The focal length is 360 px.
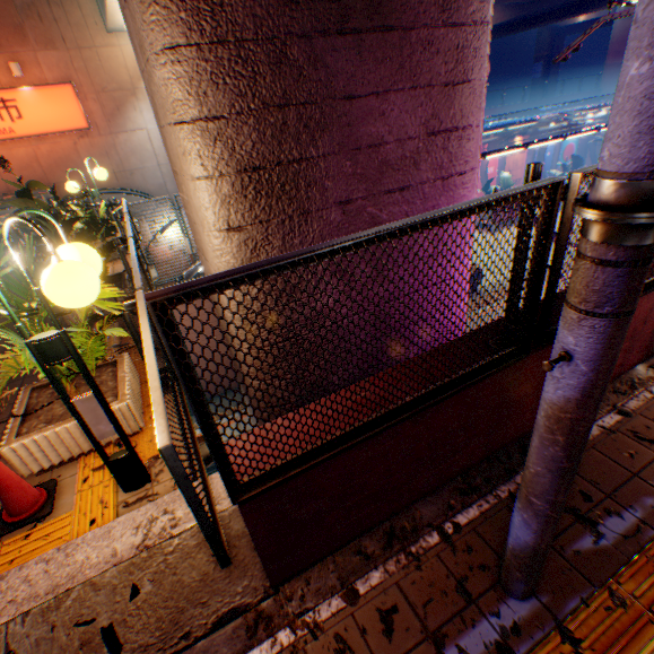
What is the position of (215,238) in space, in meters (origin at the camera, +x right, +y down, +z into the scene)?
(-0.94, -0.74, 3.04)

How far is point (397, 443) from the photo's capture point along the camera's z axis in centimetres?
238

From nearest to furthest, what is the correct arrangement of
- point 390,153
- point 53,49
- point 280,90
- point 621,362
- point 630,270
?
point 630,270
point 280,90
point 390,153
point 621,362
point 53,49

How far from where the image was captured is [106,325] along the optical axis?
3851 millimetres

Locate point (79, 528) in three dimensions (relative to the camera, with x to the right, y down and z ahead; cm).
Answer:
(-196, 159, 283)

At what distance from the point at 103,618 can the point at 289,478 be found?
5.26 ft

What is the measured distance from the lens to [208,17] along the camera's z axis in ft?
7.72

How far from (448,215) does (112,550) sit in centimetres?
315

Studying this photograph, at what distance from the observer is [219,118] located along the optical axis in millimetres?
2615

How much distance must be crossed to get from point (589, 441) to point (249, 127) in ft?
12.6

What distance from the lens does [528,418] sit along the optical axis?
3.15m

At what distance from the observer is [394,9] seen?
2859 mm

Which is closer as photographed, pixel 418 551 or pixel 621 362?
pixel 418 551

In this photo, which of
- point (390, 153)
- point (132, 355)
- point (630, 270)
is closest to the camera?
point (630, 270)

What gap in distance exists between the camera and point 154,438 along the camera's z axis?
3.57 metres

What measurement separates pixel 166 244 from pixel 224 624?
10534mm

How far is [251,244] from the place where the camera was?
309 centimetres

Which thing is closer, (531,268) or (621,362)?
(531,268)

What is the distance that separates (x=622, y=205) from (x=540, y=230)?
1.16 meters

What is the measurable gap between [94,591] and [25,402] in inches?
84.9

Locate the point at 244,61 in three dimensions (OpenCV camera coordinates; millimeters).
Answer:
(-576, -1845, 2537)

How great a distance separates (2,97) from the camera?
13.8 metres
